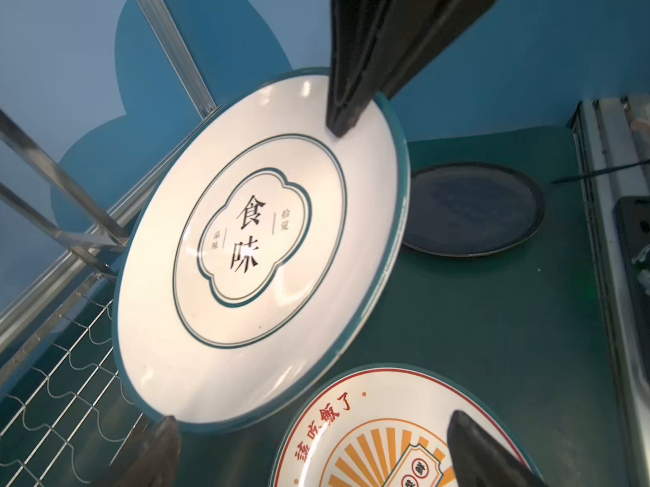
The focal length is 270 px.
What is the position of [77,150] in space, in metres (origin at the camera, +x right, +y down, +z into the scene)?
(-0.431, -0.151, 0.465)

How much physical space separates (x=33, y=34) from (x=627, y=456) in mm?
814

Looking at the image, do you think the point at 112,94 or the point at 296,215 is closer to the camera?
the point at 296,215

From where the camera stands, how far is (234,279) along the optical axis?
0.14 metres

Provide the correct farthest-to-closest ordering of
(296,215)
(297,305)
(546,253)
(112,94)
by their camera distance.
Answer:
(112,94) > (546,253) > (296,215) > (297,305)

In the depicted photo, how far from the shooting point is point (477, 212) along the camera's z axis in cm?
35.0

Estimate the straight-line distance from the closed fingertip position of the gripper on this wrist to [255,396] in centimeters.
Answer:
2.2

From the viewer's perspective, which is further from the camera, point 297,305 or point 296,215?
point 296,215

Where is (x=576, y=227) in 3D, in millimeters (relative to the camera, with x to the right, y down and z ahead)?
(274, -15, 314)

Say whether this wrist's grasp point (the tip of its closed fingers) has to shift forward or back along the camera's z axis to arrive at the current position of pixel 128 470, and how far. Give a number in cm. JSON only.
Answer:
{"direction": "back", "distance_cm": 2.9}

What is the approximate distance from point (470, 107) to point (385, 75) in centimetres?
43.4

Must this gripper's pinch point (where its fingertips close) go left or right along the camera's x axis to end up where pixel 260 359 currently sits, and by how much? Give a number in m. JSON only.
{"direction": "left", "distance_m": 0.022}

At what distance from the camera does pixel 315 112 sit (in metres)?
0.17

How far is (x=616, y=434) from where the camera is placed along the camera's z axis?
0.651ft

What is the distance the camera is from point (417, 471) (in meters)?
0.20

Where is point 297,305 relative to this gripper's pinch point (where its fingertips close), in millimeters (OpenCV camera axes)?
(-8, -31, 26)

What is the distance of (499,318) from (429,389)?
3.99 inches

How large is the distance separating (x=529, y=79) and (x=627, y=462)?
44.7cm

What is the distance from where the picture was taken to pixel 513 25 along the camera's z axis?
1.311 ft

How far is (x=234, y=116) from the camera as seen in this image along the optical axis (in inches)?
7.65

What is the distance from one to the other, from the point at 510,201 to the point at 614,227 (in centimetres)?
9.4

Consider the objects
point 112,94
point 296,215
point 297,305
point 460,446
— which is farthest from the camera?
point 112,94

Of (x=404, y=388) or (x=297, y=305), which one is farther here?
(x=404, y=388)

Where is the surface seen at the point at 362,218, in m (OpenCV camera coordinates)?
(0.016, -0.010, 0.121)

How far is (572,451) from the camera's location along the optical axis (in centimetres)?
19.7

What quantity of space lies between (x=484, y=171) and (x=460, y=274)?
0.16 meters

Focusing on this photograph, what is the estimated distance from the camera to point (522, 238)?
310 millimetres
